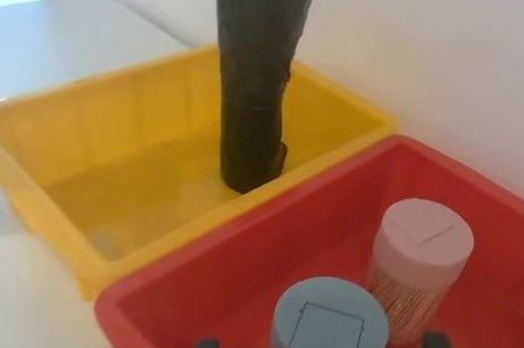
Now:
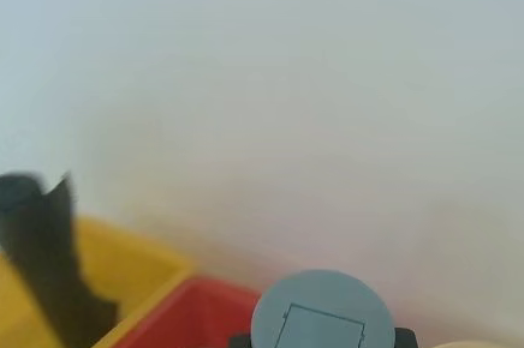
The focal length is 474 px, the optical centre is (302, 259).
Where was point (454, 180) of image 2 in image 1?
out of view
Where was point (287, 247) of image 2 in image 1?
out of view
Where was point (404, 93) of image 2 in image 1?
out of view
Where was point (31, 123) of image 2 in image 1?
out of view
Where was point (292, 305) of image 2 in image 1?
moved
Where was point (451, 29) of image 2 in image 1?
out of view
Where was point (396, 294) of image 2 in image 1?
out of view
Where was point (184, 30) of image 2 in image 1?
out of view
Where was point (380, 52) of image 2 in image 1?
out of view
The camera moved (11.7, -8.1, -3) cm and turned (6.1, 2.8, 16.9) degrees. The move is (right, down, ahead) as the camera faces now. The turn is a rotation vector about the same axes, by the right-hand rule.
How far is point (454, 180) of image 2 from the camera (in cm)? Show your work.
In image 1: out of view, so can't triangulate
Estimated depth: about 24.8 cm
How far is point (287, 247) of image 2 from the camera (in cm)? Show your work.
In image 1: out of view, so can't triangulate
Estimated depth: about 35.9 cm
